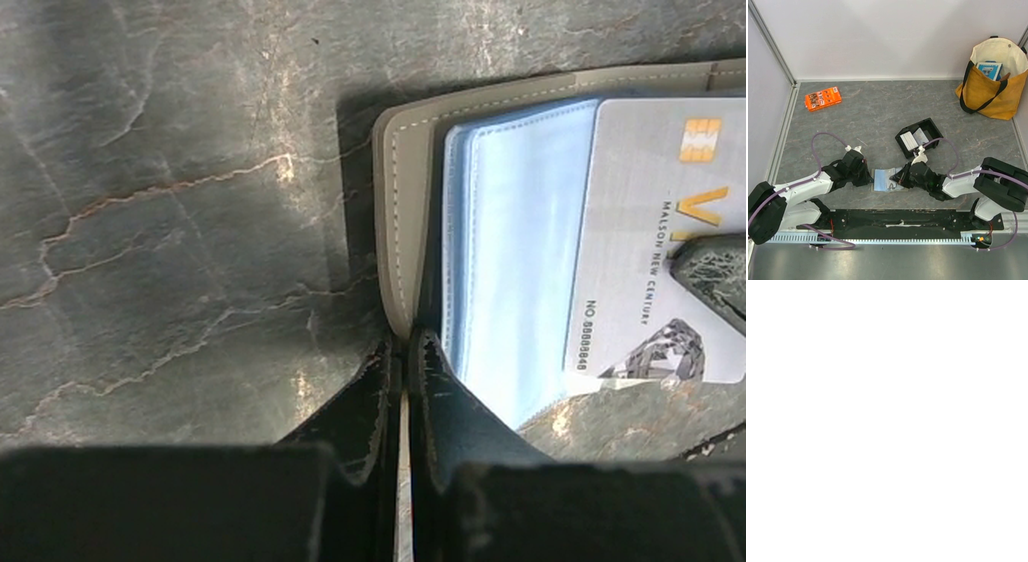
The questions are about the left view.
Q1. I need to know if pixel (681, 510) is closer than 20 millimeters to the camera.
A1. no

Q2. Guess how far the whitish-grey credit card at (623, 223) is from the lens. No need to be exact.
A2. ~154 millimeters

Q3. pixel (141, 272) further from lens than pixel (177, 463)
A3. yes

